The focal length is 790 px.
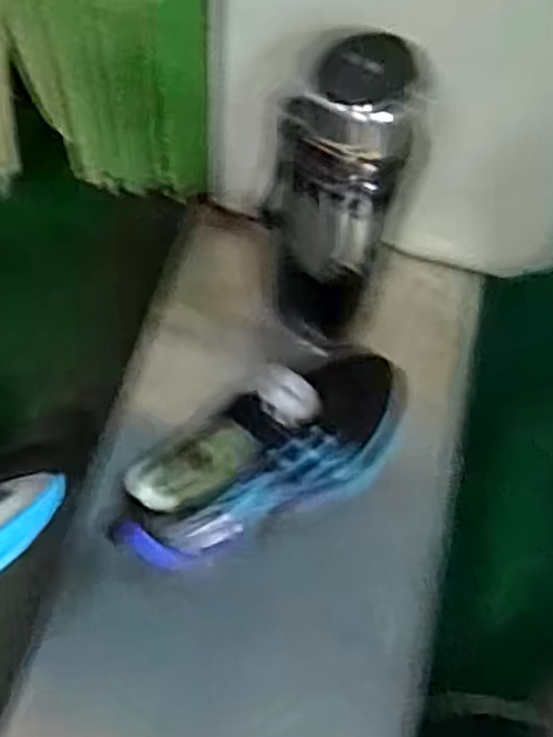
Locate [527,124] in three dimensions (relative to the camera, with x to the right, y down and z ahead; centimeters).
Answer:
(15.7, -15.4, 50.1)

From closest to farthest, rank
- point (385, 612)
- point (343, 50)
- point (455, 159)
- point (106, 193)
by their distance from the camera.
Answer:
point (343, 50) < point (455, 159) < point (385, 612) < point (106, 193)

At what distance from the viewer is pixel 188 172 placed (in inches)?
24.63

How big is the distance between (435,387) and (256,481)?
7.28 inches

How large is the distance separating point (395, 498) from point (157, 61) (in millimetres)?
363

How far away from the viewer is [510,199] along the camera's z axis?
21.89 inches

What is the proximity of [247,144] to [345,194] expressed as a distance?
14.7 centimetres

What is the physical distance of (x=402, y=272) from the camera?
2.116ft

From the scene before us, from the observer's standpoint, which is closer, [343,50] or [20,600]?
[343,50]

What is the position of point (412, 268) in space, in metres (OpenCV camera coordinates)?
(0.108, -0.082, 0.644)

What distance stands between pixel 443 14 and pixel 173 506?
0.33m

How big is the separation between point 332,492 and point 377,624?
11.0 cm

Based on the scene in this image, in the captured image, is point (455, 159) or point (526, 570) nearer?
point (455, 159)

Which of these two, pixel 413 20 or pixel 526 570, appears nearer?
pixel 413 20

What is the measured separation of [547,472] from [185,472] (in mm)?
886

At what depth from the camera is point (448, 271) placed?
2.098ft

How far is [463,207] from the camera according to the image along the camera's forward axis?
1.874 ft

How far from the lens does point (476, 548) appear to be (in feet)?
4.02

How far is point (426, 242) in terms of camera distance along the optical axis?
62.2 cm

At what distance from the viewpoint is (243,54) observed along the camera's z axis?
0.51 meters

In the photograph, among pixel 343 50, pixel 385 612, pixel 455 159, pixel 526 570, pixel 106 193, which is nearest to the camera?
pixel 343 50

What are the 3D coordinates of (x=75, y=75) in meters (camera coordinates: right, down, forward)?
(-0.153, -0.223, 0.580)

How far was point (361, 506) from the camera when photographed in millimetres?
605
